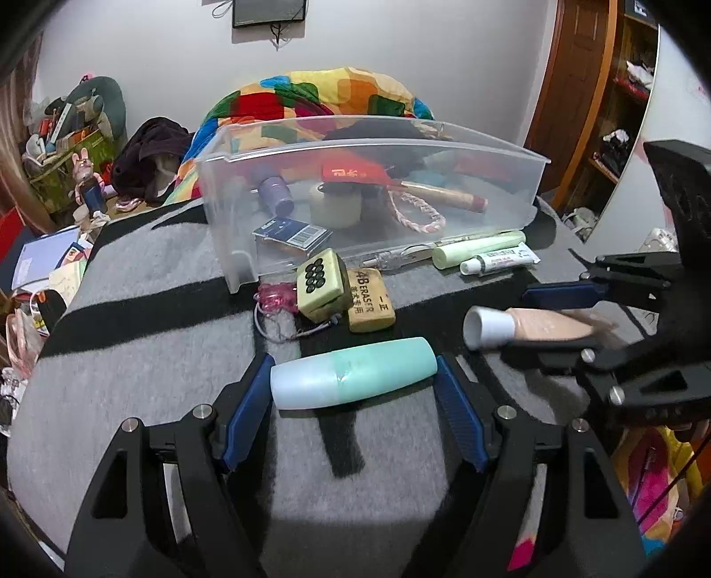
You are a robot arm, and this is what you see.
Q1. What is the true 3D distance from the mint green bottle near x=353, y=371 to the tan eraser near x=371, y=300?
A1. 1.9 inches

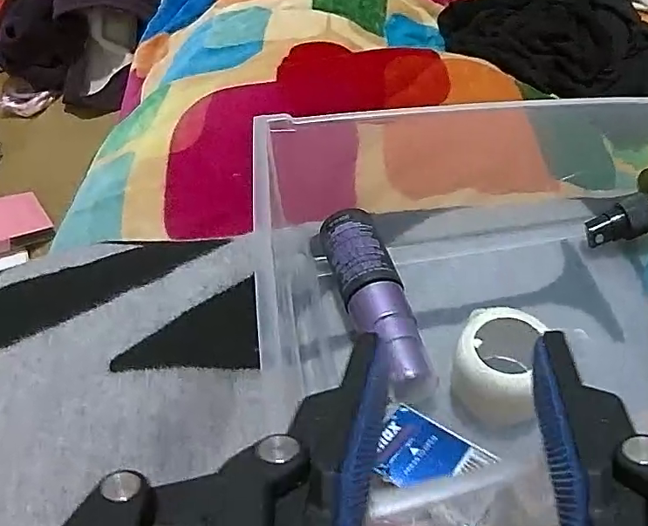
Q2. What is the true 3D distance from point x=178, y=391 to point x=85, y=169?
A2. 23.6 inches

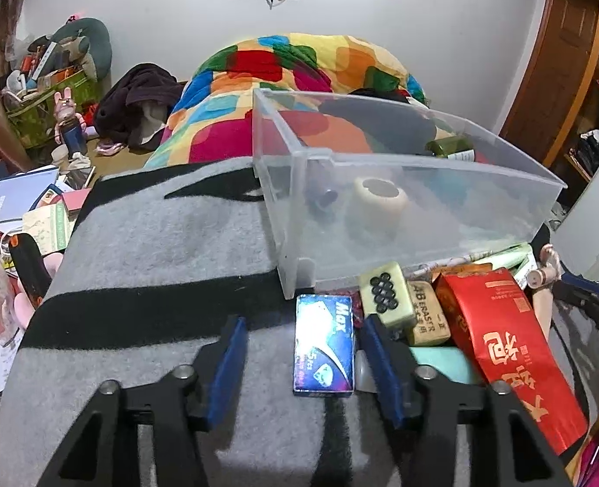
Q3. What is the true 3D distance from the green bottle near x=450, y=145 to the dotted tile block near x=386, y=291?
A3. 8.4 inches

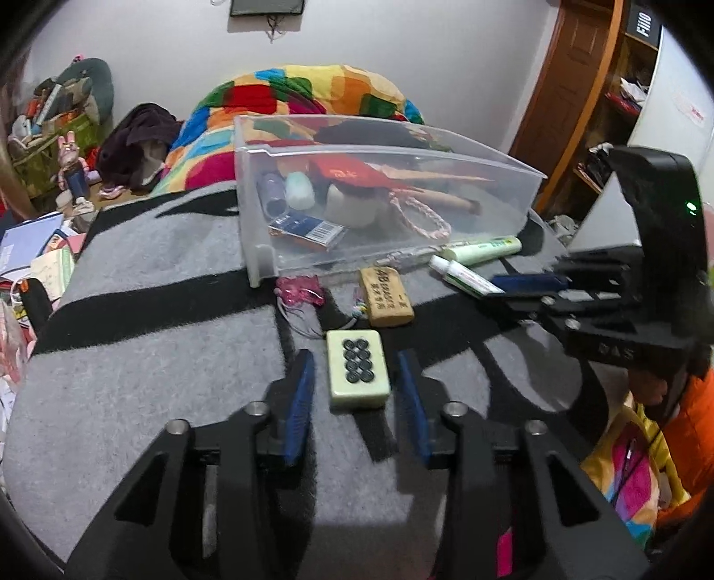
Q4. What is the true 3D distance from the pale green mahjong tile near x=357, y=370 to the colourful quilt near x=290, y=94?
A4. 33.2 inches

